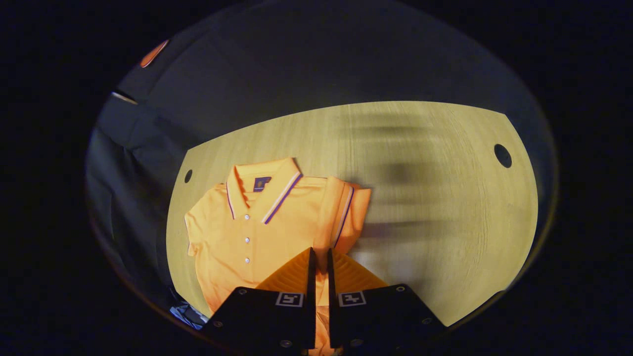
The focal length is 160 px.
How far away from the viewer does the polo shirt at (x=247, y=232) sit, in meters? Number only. 0.225
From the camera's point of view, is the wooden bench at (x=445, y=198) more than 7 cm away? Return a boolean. true
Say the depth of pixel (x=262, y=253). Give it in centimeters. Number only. 20.1
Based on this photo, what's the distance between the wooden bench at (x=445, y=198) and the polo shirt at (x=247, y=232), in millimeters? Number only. 296
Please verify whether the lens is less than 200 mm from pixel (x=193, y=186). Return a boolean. false
